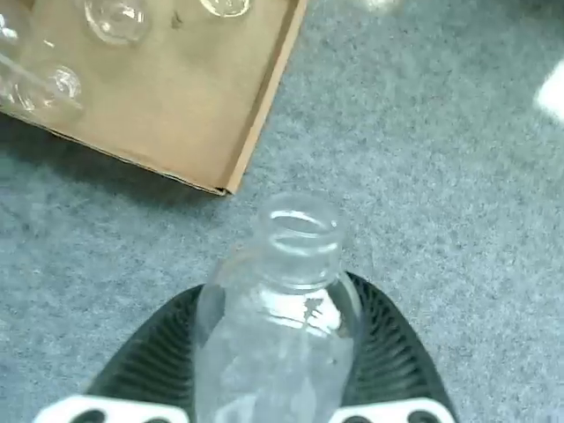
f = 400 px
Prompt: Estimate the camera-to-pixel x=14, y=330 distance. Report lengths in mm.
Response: About 236 millimeters

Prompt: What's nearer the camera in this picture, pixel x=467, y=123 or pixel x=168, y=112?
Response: Pixel x=168, y=112

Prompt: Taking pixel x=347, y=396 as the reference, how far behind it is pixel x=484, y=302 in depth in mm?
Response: About 218 millimeters

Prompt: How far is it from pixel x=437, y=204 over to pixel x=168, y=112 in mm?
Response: About 197 millimeters

